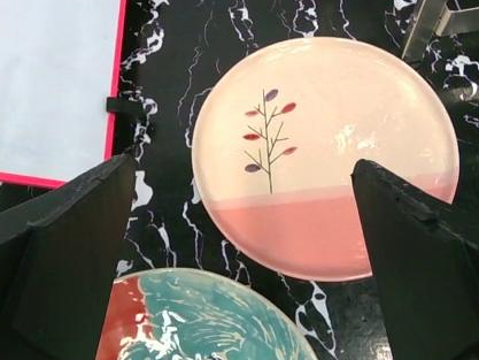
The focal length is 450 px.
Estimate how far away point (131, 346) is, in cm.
30.3
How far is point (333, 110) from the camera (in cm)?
37.9
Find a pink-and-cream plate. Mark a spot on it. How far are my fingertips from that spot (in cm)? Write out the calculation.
Where the fingertips would meet: pixel (244, 174), depth ≈ 14.9 cm
Pink-and-cream plate: pixel (306, 108), depth ≈ 38.2 cm
Forward = object depth - fingertip depth = 38.2 - 14.9 = 23.3 cm
Right of the fingertips ≈ 5.0 cm
Down from the fingertips ≈ -2.5 cm
Distance = √(forward² + right² + down²) = √(23.3² + 5.0² + (-2.5)²) = 24.0 cm
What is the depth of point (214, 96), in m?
0.39
